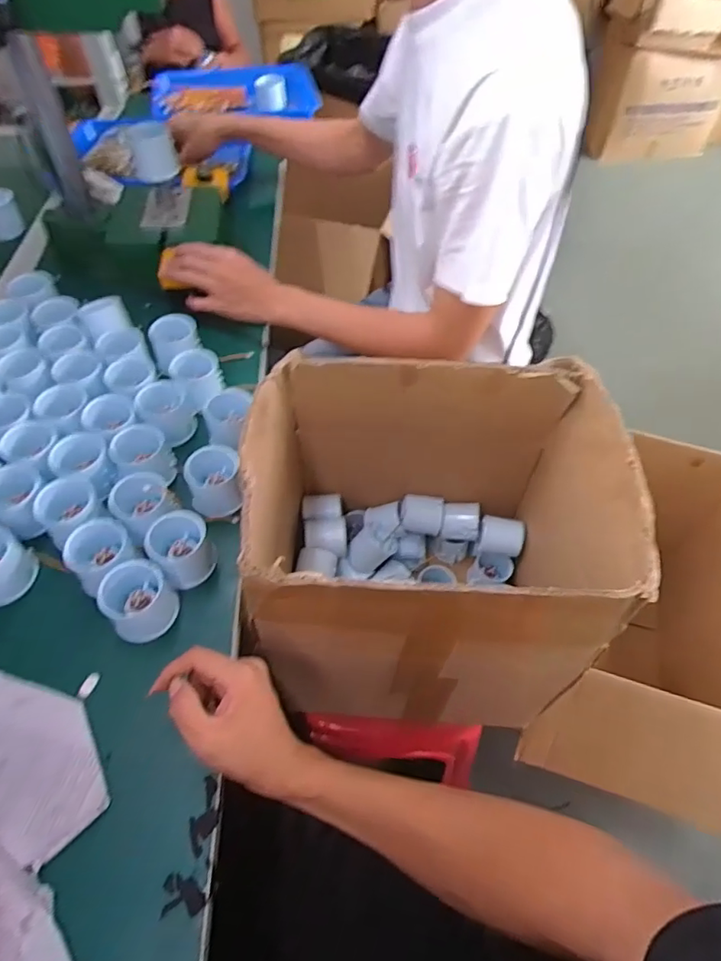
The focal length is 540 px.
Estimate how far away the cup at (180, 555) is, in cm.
51.5
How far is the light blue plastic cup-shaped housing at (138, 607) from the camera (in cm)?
48.6
